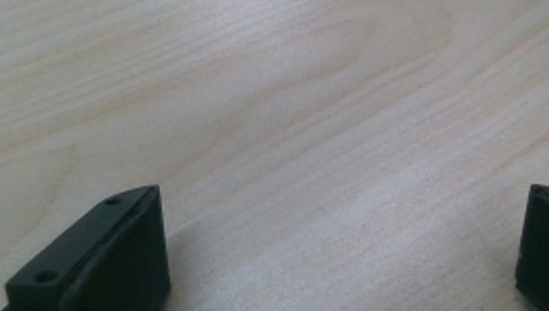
What depth does the camera see the point at (357, 5) at? (Unit: centimeters) Just the number.
Answer:
14.9
Estimate the camera's range to the point at (144, 234). (Unit: centimeters) Just the number.
Answer:
8.0
How far off is the point at (76, 125) from whoever took this picture? (Unit: centimeters) Just the number.
Answer:
12.8
